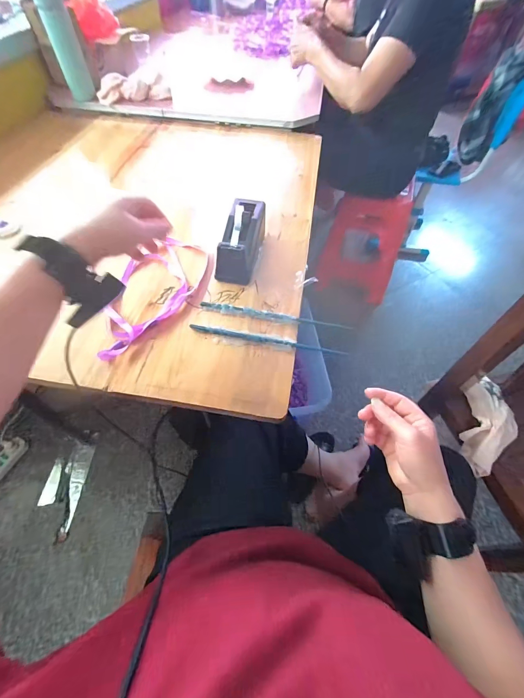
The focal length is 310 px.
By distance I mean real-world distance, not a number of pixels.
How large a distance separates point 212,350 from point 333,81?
0.929 metres

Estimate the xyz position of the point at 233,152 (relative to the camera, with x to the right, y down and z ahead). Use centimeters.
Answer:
(-7.5, -52.0, 80.8)

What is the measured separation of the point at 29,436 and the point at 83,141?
3.079 feet

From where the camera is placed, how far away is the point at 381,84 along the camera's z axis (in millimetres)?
818

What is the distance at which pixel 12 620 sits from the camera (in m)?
0.790

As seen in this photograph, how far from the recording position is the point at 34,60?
2.865ft

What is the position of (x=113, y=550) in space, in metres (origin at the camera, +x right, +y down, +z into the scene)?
(-0.437, 0.591, 0.896)

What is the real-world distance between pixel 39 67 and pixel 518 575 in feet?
6.642

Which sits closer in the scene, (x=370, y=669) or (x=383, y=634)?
(x=370, y=669)

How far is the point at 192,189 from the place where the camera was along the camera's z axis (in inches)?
28.63

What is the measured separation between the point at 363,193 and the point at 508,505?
108.1cm

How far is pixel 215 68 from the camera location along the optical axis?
1088 mm

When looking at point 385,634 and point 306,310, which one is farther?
point 306,310

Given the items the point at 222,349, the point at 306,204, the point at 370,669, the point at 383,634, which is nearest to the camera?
the point at 370,669

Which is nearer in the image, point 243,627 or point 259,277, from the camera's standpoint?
point 243,627

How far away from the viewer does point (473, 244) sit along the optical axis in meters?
1.727

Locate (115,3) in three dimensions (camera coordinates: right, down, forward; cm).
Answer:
(-62.9, -148.7, 131.4)

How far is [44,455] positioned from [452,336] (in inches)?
65.02

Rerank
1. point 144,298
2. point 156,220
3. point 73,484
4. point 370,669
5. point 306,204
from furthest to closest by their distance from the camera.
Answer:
point 73,484
point 306,204
point 144,298
point 156,220
point 370,669

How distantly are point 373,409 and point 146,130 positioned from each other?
0.986 metres

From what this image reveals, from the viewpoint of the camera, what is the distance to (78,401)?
1061 millimetres

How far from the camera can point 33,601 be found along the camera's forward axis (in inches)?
32.29

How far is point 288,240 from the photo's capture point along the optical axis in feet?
1.938
